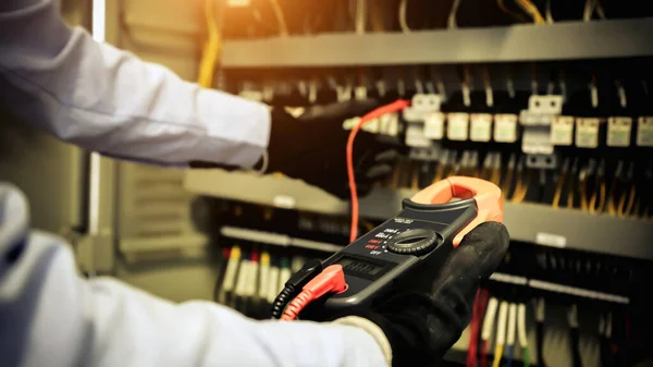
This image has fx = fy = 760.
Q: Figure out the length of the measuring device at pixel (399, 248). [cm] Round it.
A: roughly 20 centimeters
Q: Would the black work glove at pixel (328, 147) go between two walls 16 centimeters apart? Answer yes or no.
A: yes
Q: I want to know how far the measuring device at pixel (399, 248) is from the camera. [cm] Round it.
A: roughly 60 centimeters
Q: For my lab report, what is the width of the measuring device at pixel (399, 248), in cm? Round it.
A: roughly 6 centimeters
